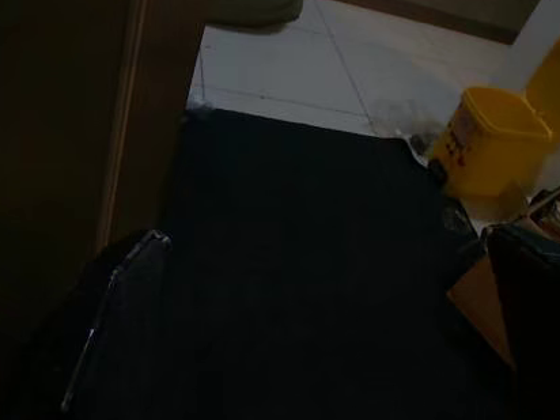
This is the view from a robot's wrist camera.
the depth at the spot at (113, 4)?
approximately 17.0 inches

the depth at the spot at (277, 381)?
approximately 39.3 inches

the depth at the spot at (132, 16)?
approximately 17.3 inches

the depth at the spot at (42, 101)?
approximately 19.1 inches

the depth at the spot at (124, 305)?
approximately 3.5 inches

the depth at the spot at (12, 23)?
approximately 17.1 inches

